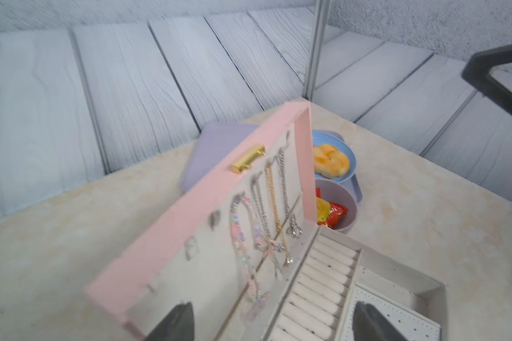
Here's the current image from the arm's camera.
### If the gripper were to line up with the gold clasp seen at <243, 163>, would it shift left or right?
Left

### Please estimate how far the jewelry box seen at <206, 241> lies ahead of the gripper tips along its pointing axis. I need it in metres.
0.070m

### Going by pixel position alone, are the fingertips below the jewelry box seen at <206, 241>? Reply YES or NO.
YES

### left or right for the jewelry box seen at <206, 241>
Left

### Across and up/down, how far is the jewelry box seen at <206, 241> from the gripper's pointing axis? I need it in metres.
Left: 0.043m, down: 0.030m

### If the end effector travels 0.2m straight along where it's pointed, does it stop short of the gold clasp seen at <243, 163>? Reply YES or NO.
NO

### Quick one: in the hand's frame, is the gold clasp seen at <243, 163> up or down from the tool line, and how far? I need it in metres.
Up: 0.020m

